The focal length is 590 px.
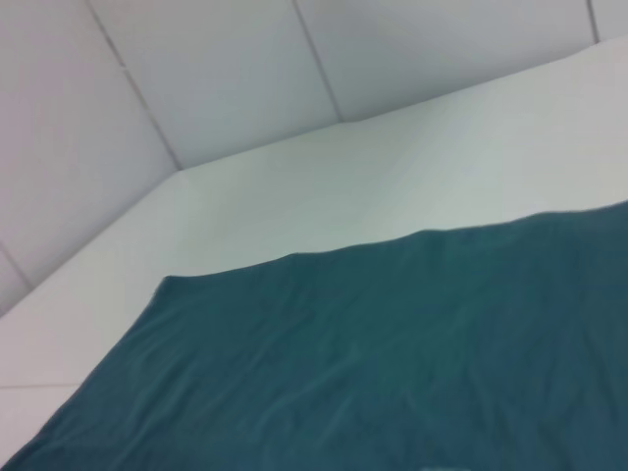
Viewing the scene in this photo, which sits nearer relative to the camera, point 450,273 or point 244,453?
point 244,453

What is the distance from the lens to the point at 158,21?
1.03 meters

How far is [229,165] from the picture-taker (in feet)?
3.50

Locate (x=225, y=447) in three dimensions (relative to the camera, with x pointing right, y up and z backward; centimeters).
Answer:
(-6.5, -14.5, -41.3)

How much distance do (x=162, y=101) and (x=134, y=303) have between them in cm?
54.1

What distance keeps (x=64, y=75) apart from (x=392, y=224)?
0.70 m

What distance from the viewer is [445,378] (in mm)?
384

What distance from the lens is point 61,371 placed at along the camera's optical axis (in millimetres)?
627

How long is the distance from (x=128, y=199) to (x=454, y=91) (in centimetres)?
61.3

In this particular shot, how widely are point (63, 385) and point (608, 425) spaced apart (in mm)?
501

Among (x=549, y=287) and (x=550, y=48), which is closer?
(x=549, y=287)

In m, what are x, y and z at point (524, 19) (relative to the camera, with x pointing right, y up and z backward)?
(0.274, 0.292, -0.802)

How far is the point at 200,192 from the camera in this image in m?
0.99

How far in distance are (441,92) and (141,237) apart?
1.656 ft

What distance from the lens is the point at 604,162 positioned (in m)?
0.54

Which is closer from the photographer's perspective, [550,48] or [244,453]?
[244,453]

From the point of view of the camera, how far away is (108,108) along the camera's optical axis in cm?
108.5

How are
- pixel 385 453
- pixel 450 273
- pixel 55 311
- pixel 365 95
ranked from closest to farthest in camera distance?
pixel 385 453 < pixel 450 273 < pixel 55 311 < pixel 365 95

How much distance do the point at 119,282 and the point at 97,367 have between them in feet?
0.68

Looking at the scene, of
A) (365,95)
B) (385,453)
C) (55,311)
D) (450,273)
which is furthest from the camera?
(365,95)

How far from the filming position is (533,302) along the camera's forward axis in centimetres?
41.2

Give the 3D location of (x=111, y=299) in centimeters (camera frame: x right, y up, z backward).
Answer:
(-25.9, -7.8, -74.5)

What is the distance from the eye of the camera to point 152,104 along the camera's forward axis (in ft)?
3.73
